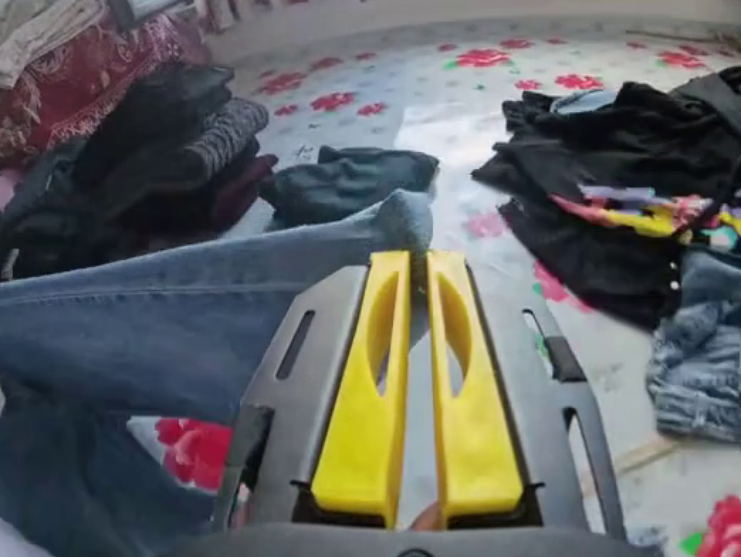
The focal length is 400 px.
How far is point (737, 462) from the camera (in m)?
0.34
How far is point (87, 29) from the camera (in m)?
1.17
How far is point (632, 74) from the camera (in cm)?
113.4
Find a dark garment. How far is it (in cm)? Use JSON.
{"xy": [339, 185], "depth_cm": 75.6}
